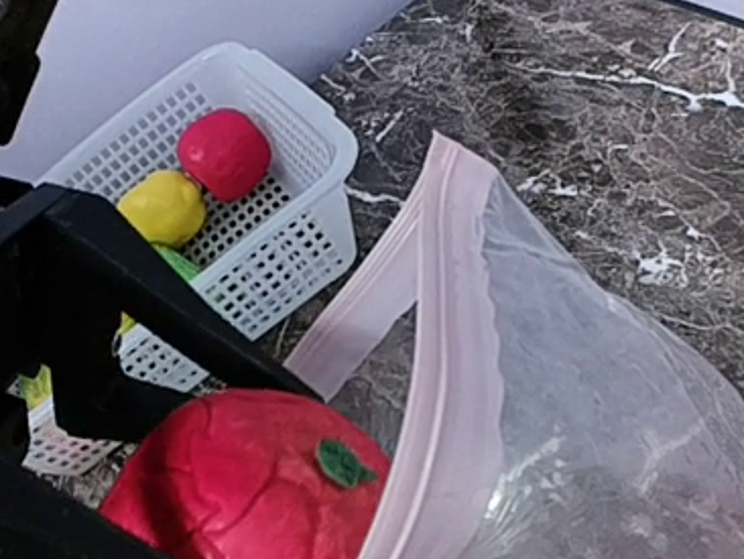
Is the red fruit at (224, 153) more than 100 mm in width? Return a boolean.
false
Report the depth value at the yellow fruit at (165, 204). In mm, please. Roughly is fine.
543
